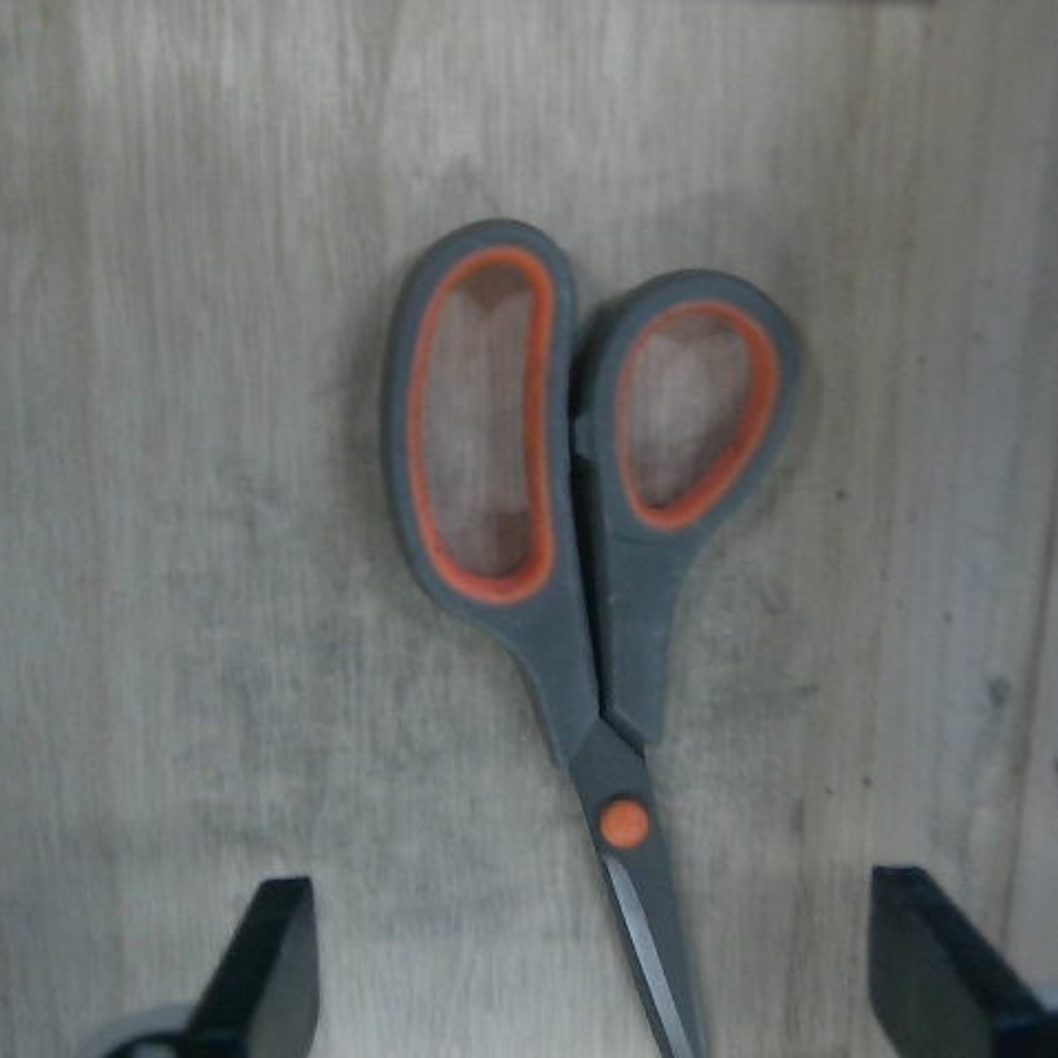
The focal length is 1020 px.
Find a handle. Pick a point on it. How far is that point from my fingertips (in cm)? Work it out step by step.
Where the fingertips would meet: pixel (587, 901), depth ≈ 16.0 cm
Handle: pixel (530, 605), depth ≈ 19.2 cm
Forward = object depth - fingertip depth = 19.2 - 16.0 = 3.2 cm
Right of the fingertips ≈ -0.8 cm
Down from the fingertips ≈ -4.4 cm
Straight-line distance = √(forward² + right² + down²) = √(3.2² + (-0.8)² + (-4.4)²) = 5.5 cm
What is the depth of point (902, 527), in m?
0.204
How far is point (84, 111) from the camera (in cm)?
16.9
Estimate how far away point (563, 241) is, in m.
0.186
